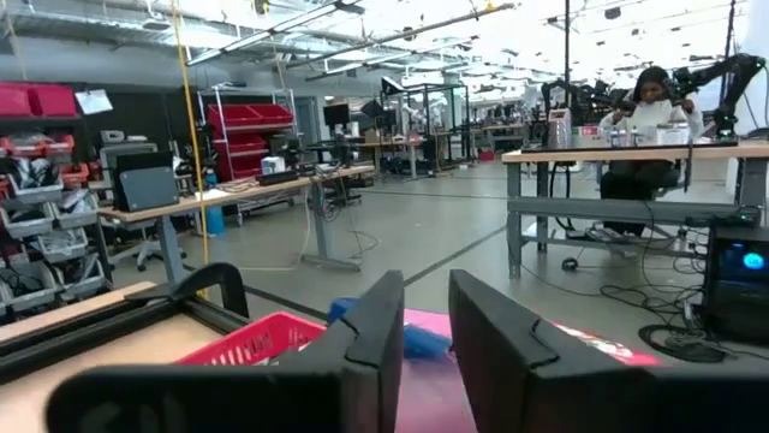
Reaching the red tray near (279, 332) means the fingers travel 11 cm to the left, 16 cm down and 19 cm forward.
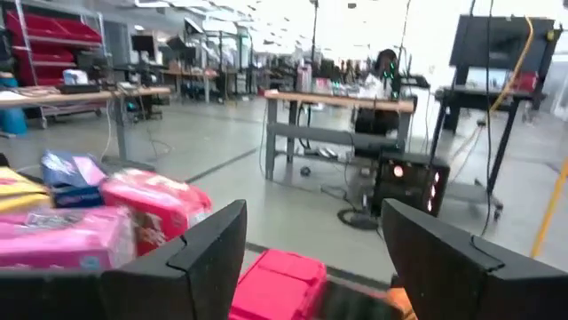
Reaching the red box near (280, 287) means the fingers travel 1 cm to the left, 7 cm down and 3 cm forward.
